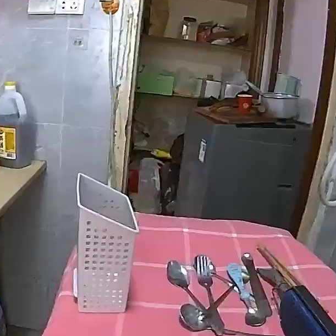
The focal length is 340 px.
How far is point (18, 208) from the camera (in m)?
1.111
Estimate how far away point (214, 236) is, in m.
0.666
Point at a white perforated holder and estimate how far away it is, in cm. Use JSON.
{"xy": [106, 248], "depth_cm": 41.9}
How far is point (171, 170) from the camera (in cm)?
207.3
